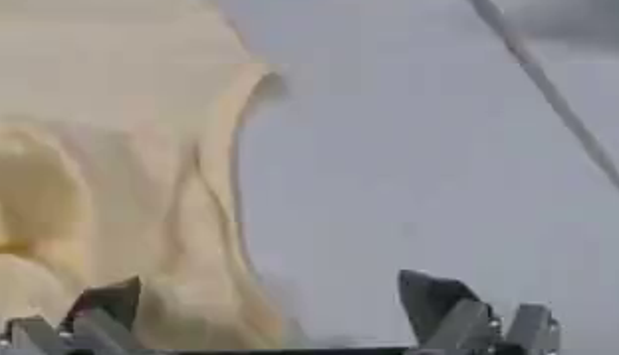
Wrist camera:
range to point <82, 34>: 43.3 centimetres
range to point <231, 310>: 24.5 centimetres
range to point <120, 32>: 43.9 centimetres
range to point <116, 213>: 28.4 centimetres
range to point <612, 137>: 38.8 centimetres
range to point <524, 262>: 29.1 centimetres
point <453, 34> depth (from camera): 49.3 centimetres
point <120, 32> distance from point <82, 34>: 2.5 centimetres
